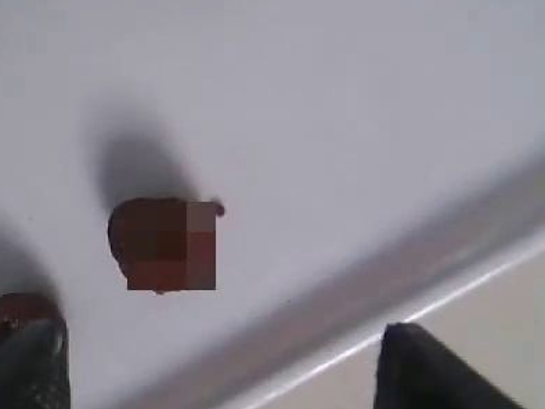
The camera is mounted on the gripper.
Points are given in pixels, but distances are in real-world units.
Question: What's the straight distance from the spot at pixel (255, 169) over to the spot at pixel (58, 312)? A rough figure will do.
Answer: Somewhere around 8 cm.

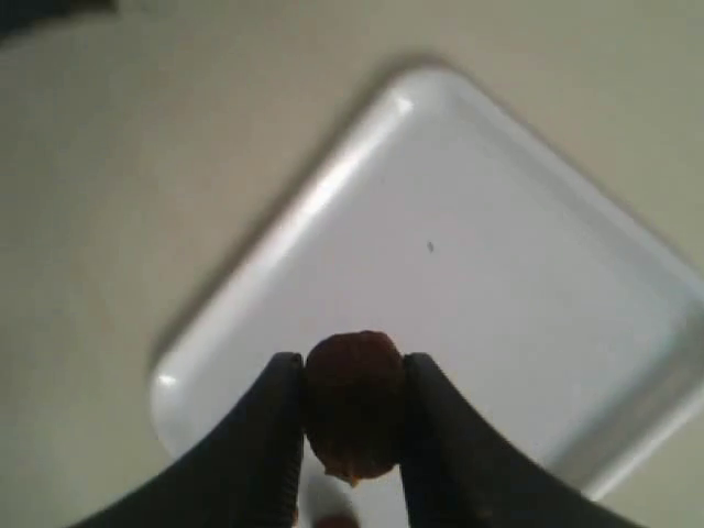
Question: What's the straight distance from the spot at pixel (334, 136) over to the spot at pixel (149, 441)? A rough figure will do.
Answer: Somewhere around 22 cm.

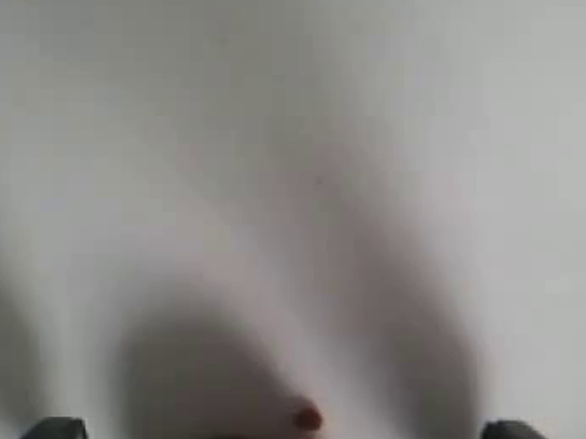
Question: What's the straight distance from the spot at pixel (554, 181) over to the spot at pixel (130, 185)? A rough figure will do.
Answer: Somewhere around 6 cm.

